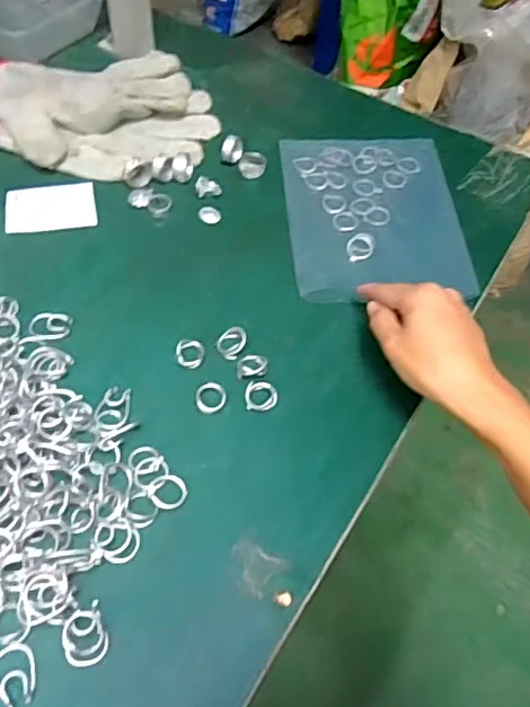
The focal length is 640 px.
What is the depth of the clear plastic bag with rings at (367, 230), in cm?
56.4
